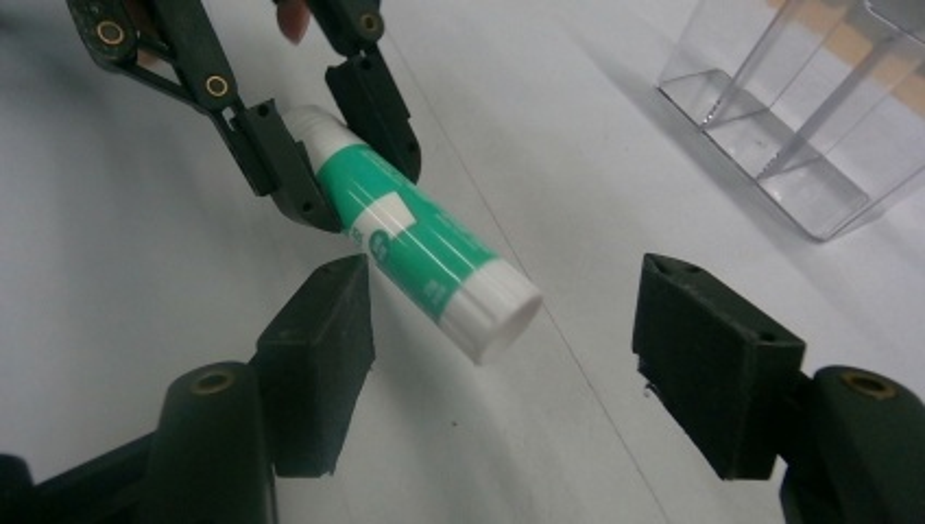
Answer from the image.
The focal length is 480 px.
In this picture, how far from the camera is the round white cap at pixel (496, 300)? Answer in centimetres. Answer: 11.5 cm
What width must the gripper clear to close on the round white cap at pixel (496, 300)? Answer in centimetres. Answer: 2.4 cm
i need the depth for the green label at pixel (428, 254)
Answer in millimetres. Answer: 120 mm
